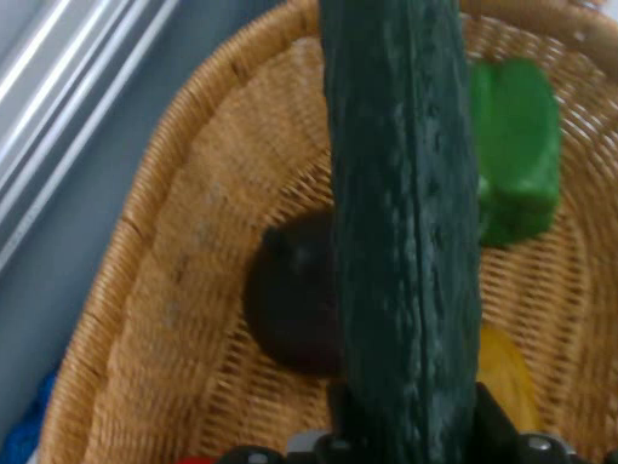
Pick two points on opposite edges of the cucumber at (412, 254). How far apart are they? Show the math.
Real size ≈ 2.8 cm
Edge pixels: (335, 259), (478, 250)
Size in pixels = √((478 - 335)² + (259 - 250)²) = 143 px
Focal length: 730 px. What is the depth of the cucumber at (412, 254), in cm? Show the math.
Distance = focal length × real size / size in pixels = 730 × 2.8 / 143 = 14.3 cm
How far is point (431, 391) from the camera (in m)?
0.141
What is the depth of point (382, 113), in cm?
13.8
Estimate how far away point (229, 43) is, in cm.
35.0
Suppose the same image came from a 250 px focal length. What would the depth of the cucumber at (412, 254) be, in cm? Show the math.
Distance = focal length × real size / size in pixels = 250 × 2.8 / 143 = 4.9 cm
